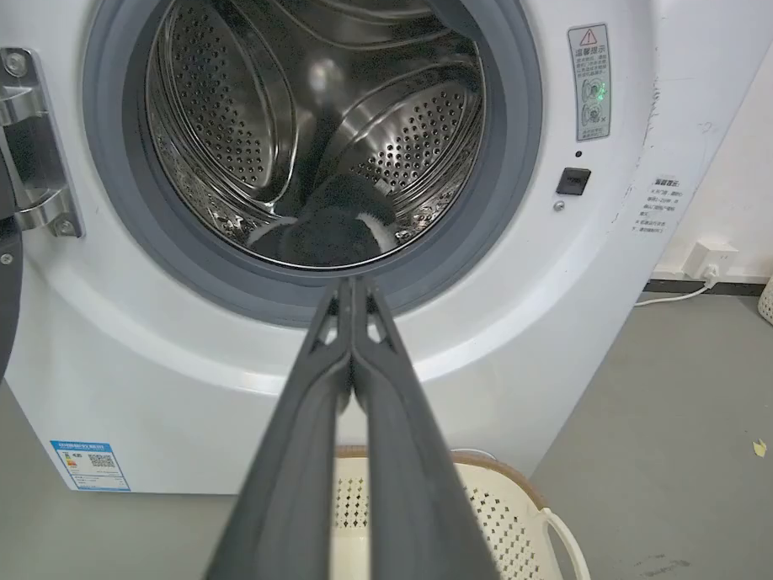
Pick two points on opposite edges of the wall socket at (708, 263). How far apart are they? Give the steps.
True size ≈ 10.2 cm
Endpoints: (700, 279), (719, 242)
Size in the image = sqrt((719 - 700)^2 + (279 - 242)^2) = 42 px
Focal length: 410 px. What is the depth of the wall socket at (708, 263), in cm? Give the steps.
Distance = focal length * true size / size in the image = 410 * 10.2 / 42 = 99.6 cm
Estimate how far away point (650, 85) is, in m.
0.278
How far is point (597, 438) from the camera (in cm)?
69.3
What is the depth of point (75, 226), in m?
0.329
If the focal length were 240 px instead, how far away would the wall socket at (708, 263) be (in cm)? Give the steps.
Distance = focal length * true size / size in the image = 240 * 10.2 / 42 = 58.3 cm
